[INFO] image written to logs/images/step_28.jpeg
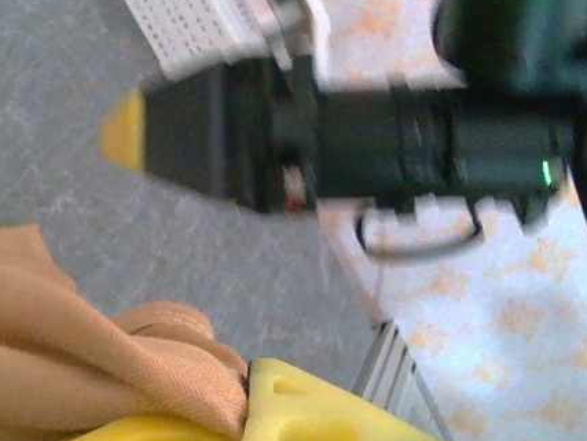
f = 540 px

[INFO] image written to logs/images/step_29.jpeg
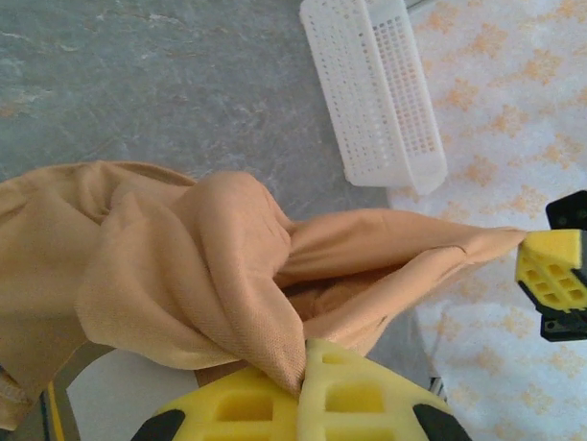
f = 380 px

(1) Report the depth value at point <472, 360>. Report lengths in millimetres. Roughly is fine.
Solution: 726 mm
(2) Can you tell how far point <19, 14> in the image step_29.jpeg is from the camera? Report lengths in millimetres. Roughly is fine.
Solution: 229 mm
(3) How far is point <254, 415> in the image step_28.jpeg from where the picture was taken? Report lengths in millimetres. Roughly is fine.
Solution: 71 mm
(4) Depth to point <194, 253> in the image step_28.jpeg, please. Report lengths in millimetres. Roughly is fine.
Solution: 477 mm
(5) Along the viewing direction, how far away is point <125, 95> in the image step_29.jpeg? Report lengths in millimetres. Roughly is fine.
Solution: 280 mm
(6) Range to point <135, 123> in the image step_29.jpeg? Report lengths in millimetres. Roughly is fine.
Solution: 281 mm
